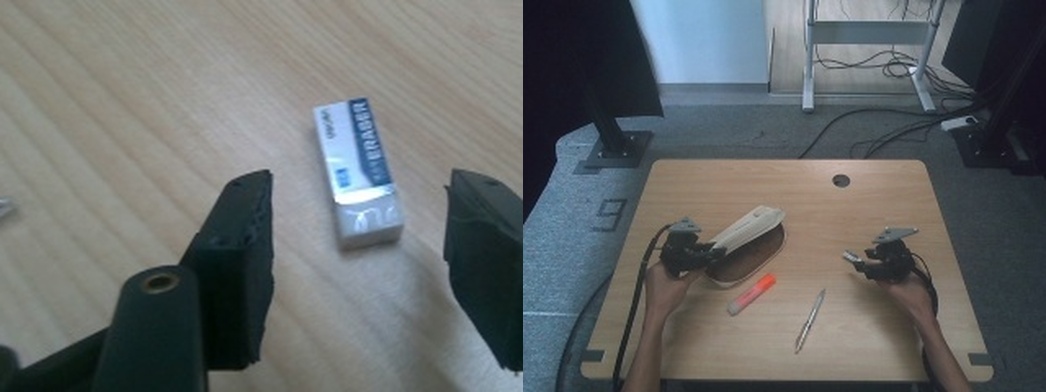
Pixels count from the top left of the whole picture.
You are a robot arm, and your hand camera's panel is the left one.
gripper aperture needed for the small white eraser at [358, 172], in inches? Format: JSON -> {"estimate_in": 0.7}
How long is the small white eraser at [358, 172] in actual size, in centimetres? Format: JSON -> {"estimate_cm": 4.5}
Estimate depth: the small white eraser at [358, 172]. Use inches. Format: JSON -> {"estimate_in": 5.0}
